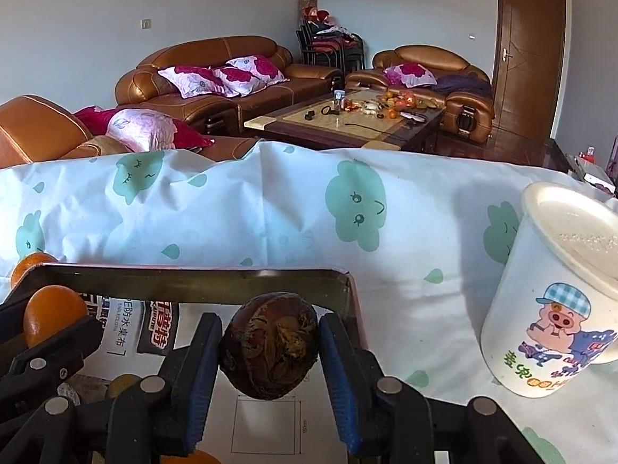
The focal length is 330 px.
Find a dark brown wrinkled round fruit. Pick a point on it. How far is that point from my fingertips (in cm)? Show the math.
Where the fingertips would meet: pixel (270, 328), depth ≈ 12.9 cm
Dark brown wrinkled round fruit: pixel (268, 345), depth ≈ 10.4 cm
Ahead = object depth - fingertip depth = 10.4 - 12.9 = -2.5 cm
Right of the fingertips ≈ -0.1 cm
Down from the fingertips ≈ -0.1 cm
Total distance = sqrt(ahead^2 + right^2 + down^2) = sqrt((-2.5)^2 + (-0.1)^2 + (-0.1)^2) = 2.5 cm
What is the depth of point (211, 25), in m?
2.74
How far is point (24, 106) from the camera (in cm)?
98.7
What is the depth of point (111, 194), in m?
0.24
